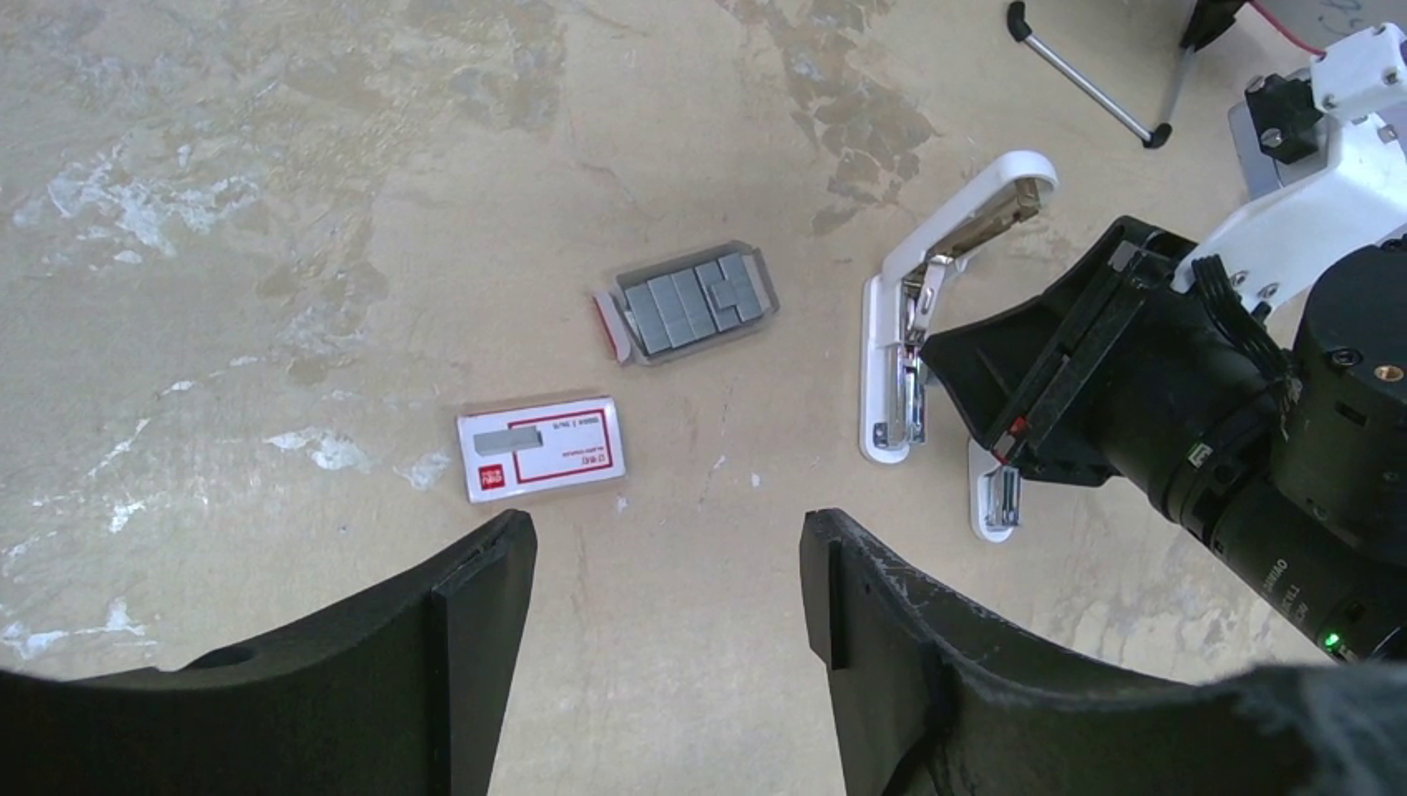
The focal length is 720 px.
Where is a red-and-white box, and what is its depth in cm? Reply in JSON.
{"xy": [535, 448], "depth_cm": 30.8}
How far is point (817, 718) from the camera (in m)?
0.367
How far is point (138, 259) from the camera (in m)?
0.272
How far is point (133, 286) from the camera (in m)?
0.270
